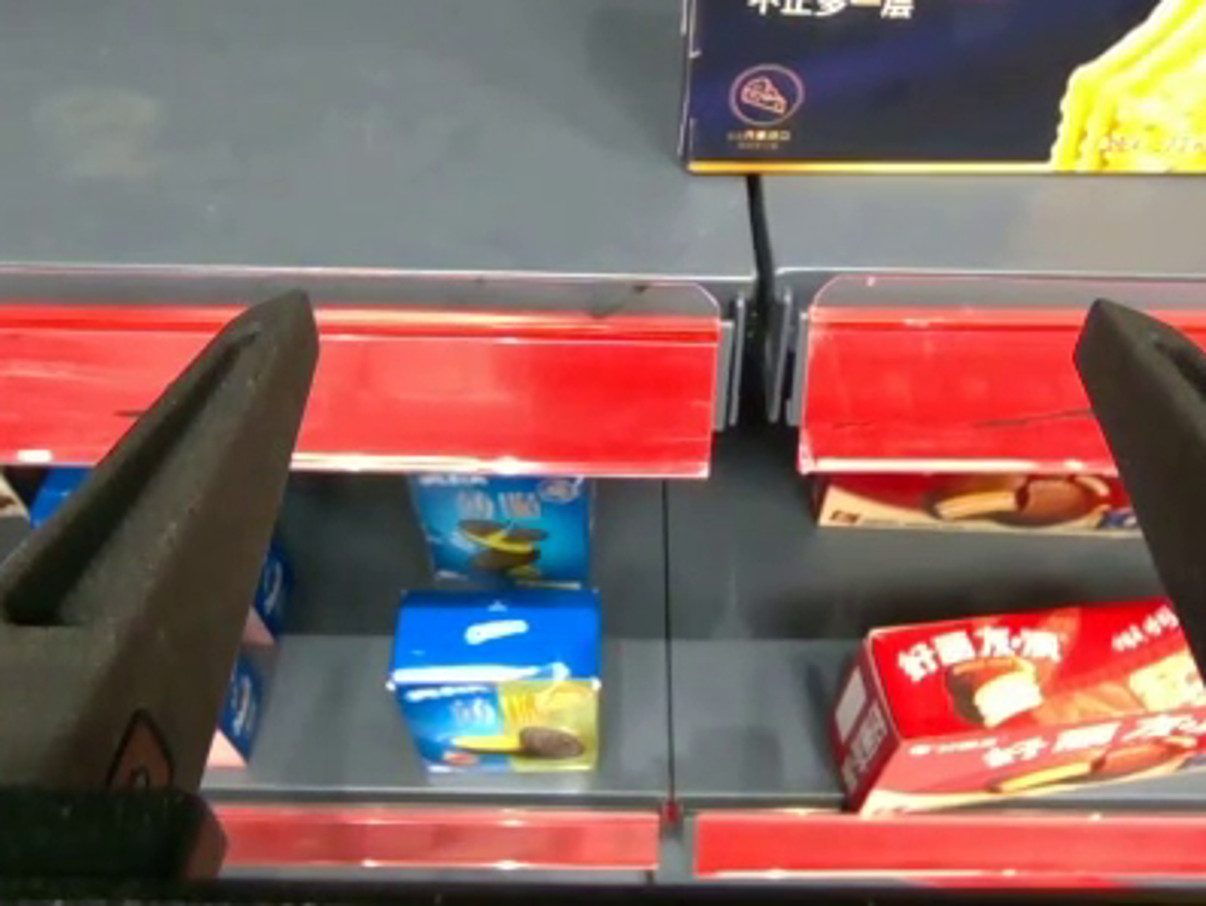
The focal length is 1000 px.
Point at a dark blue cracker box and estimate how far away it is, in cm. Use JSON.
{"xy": [493, 667], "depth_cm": 44.4}
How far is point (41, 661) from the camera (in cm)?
7.1
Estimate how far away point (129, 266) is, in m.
0.23
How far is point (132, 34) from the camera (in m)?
0.28
